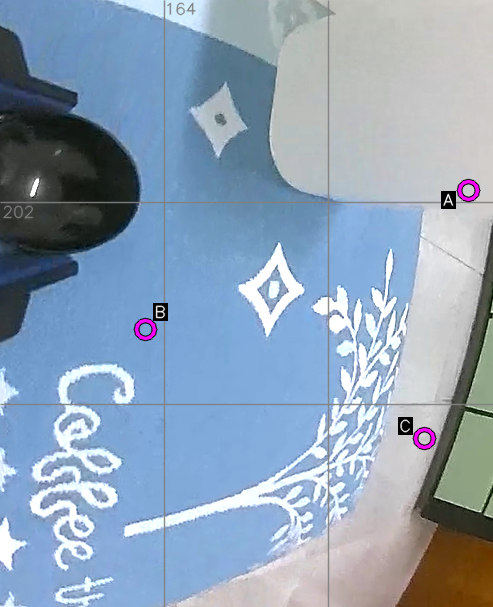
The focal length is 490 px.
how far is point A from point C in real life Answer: Best guess: 173.1 cm.
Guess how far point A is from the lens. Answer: It's about 11.9 cm away.
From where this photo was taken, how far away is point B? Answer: Roughly 14.6 cm.
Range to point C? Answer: Somewhere near 165.6 cm.
